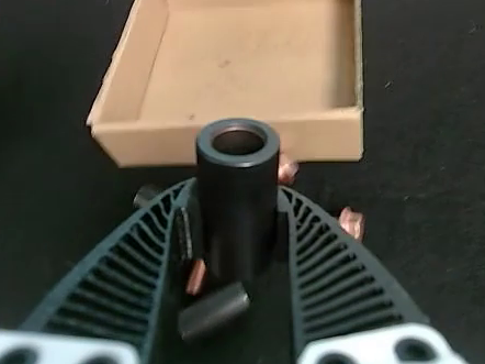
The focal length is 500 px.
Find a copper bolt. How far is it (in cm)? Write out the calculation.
Pixel: (352, 221)
Endpoints: (339, 216), (363, 229)
Apparent size = √((363 - 339)² + (229 - 216)²) = 27 px
True size ≈ 1.4 cm
Depth = focal length · true size / apparent size = 500 · 1.4 / 27 = 25.9 cm
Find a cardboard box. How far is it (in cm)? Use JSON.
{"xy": [247, 34], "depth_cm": 38.5}
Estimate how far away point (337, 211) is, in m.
0.278
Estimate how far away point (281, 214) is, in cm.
12.4
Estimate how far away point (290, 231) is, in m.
0.113
